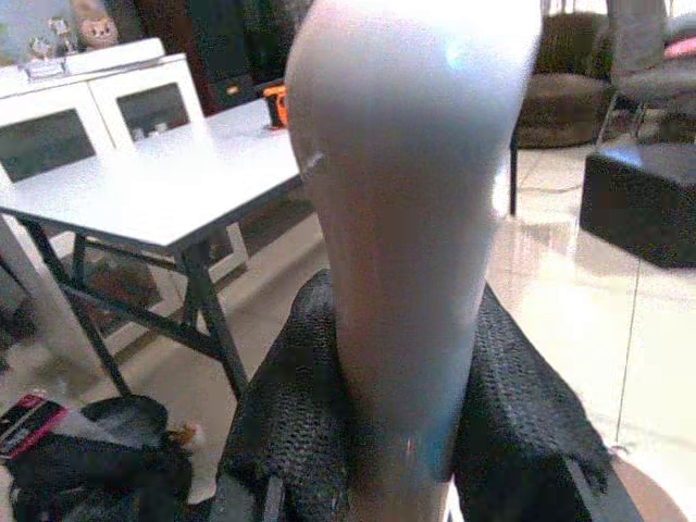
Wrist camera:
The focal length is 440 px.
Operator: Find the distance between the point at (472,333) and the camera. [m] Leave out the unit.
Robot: 0.061
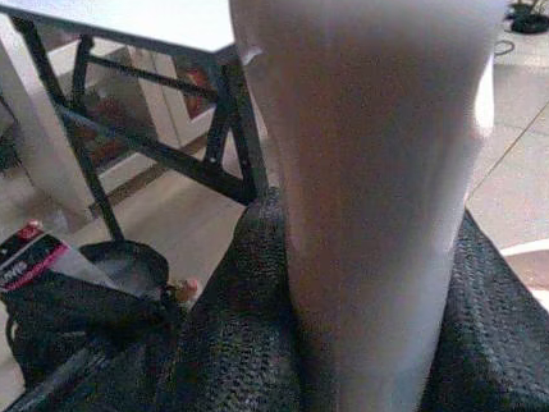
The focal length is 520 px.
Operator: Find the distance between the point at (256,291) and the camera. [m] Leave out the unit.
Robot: 0.065
